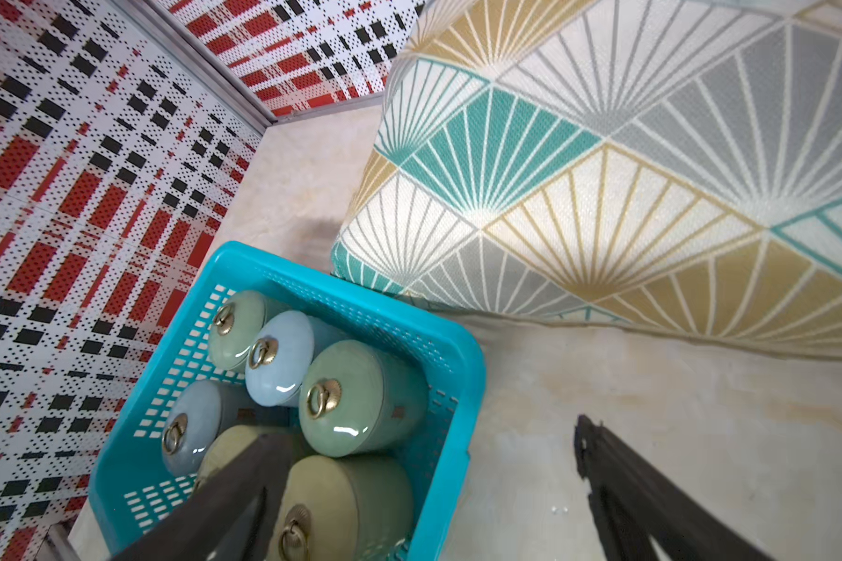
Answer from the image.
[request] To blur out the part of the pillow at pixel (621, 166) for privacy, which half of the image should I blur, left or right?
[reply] right
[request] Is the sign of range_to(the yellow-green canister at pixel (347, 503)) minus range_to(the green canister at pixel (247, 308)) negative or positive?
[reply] negative
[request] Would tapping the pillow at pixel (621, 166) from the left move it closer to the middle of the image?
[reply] no
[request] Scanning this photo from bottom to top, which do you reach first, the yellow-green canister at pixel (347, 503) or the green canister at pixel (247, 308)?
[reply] the yellow-green canister
